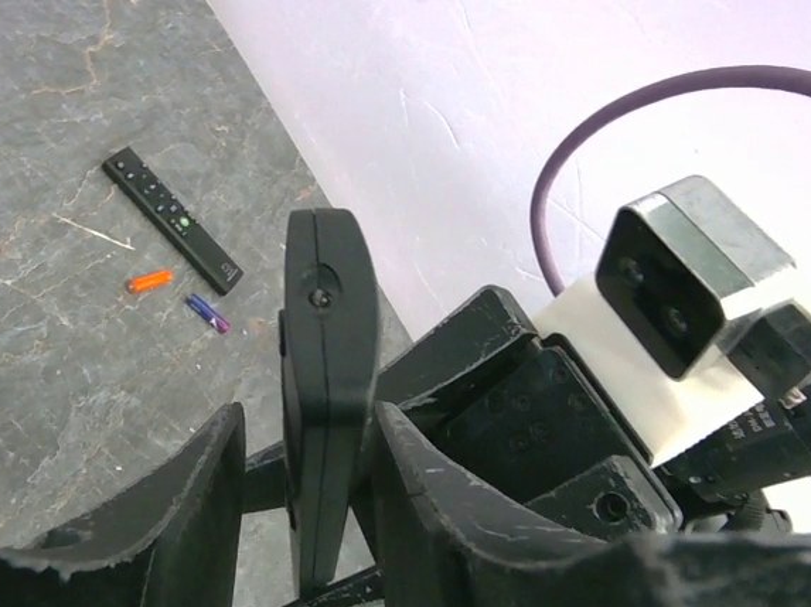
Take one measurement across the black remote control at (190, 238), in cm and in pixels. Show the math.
Physical span ≈ 14.9 cm
Edges: (113, 156), (234, 285)
Apparent span = √((234 - 113)² + (285 - 156)²) = 177 px
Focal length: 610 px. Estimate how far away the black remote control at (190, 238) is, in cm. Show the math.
Distance from the camera = focal length × physical span / apparent span = 610 × 14.9 / 177 = 51.4 cm
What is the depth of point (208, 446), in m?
0.113
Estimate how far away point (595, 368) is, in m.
0.187
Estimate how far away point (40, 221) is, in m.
0.447
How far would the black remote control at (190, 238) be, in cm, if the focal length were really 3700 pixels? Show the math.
Distance from the camera = focal length × physical span / apparent span = 3700 × 14.9 / 177 = 311.5 cm
